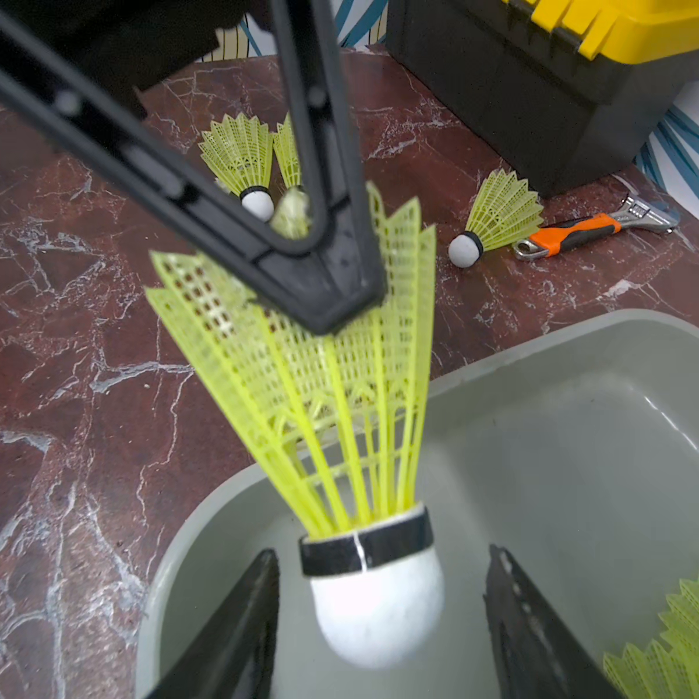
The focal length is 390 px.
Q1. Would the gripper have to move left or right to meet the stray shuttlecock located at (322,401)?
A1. Left

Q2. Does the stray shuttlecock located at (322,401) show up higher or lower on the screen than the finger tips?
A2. Higher

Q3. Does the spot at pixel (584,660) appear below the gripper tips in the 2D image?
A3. Yes

